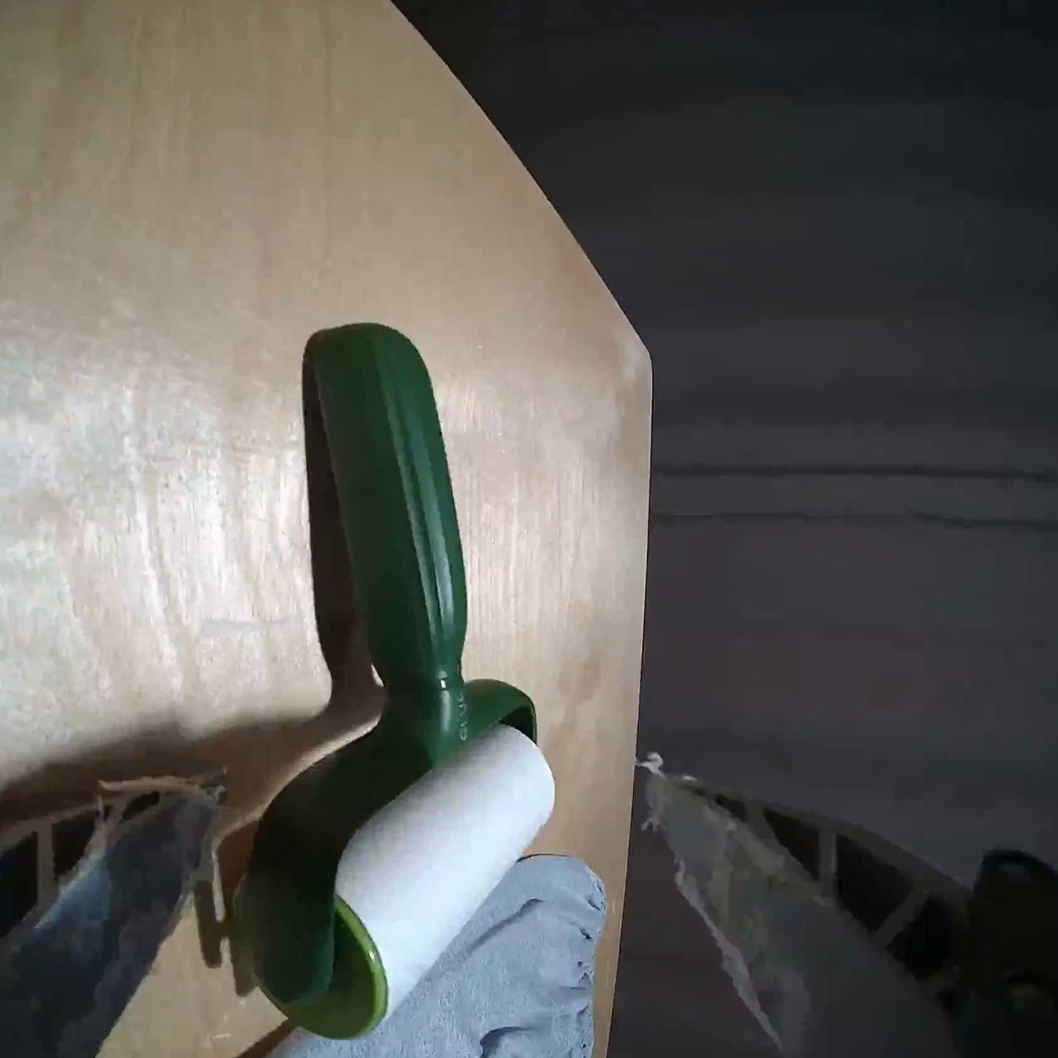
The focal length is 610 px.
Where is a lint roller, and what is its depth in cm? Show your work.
Location: (392, 837)
Opposite edges: (372, 1029), (445, 456)
Size in the image = sqrt((445 - 372)**2 + (1029 - 456)**2) = 578 px
True size ~ 13.2 cm
Depth = focal length * true size / size in the image = 610 * 13.2 / 578 = 13.9 cm
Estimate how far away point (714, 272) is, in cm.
101.6
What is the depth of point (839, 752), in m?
1.022
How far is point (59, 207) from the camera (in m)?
0.089
